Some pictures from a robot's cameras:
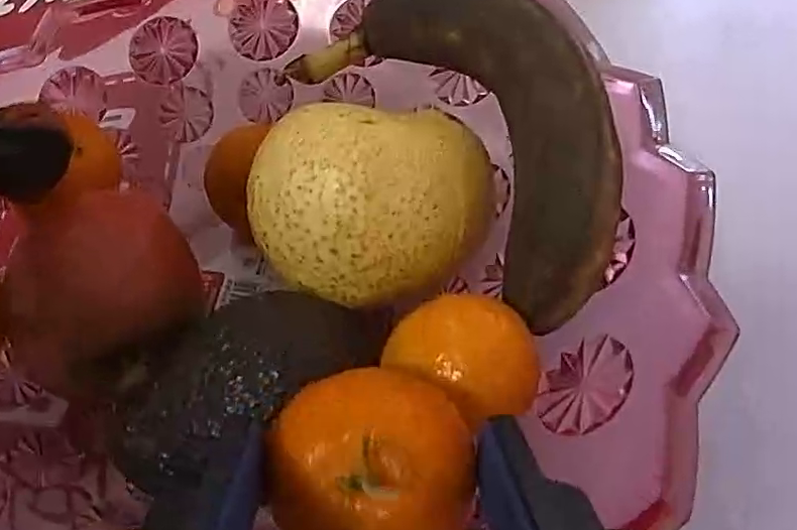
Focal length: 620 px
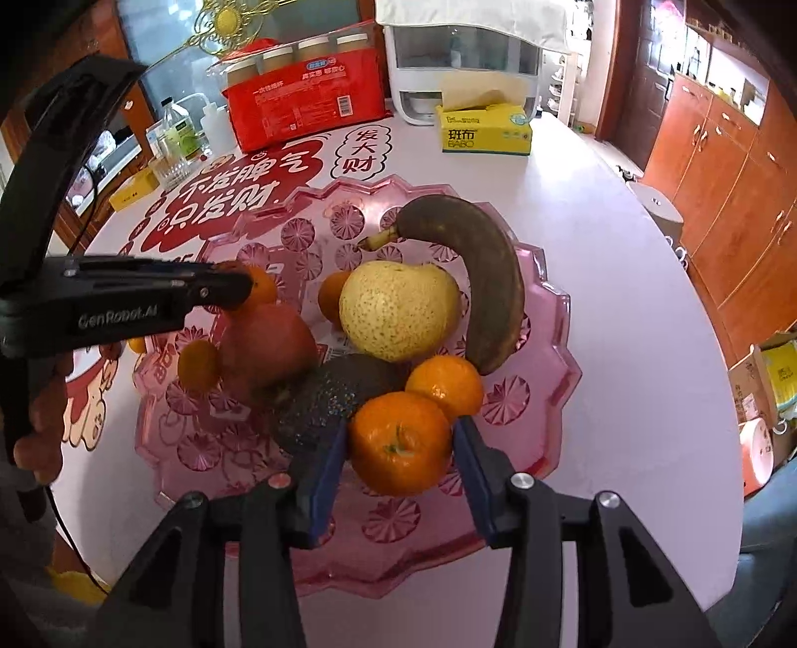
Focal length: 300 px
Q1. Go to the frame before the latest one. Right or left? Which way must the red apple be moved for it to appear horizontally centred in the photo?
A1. right

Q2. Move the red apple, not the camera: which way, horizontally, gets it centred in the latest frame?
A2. right

